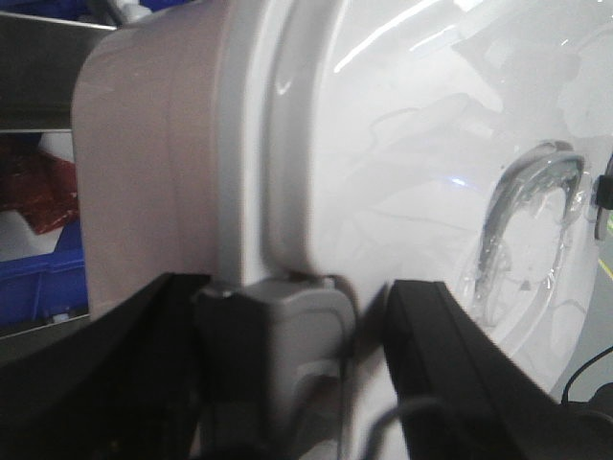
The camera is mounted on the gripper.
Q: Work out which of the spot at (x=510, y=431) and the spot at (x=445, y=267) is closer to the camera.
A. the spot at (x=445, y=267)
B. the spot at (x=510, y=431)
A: B
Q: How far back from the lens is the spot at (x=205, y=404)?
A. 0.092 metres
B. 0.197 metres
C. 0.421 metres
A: A
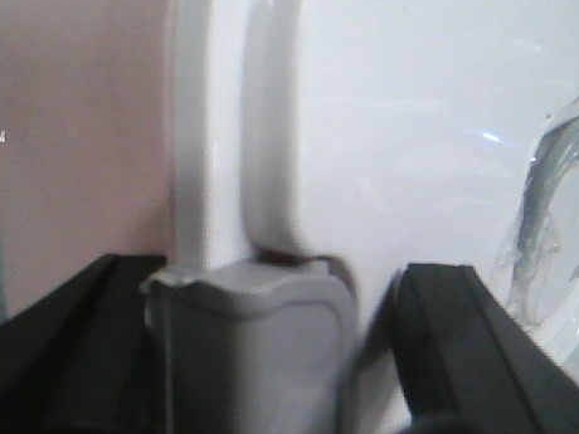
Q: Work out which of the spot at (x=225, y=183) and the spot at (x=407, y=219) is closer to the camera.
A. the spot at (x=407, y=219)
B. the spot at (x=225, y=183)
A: B
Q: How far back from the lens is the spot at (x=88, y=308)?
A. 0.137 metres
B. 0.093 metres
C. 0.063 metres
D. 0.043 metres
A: B
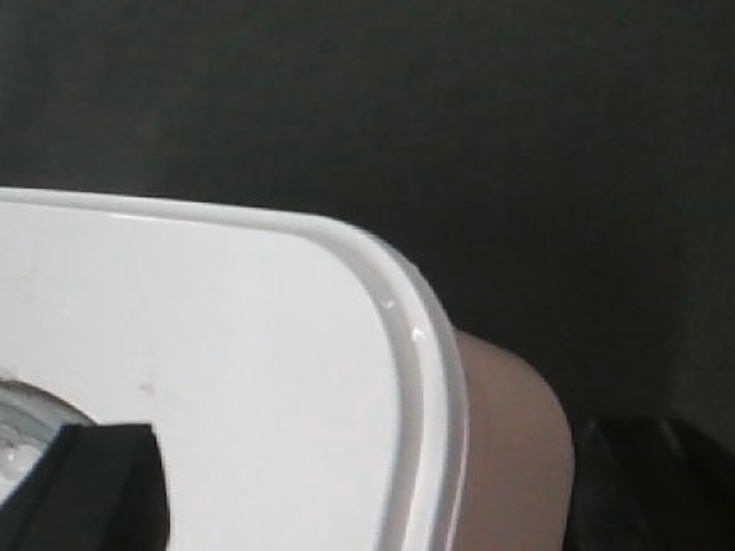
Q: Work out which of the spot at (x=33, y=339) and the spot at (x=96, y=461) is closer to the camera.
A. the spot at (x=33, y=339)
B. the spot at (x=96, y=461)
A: B
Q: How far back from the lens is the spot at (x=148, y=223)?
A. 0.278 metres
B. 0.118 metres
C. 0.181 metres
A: A
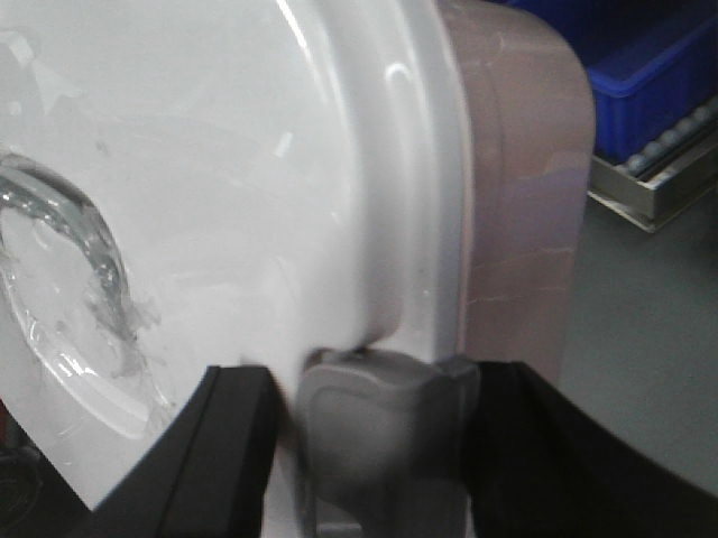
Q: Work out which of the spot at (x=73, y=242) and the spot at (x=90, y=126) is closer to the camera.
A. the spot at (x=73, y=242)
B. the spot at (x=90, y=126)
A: B
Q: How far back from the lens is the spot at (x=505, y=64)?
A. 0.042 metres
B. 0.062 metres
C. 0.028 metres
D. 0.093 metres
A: D
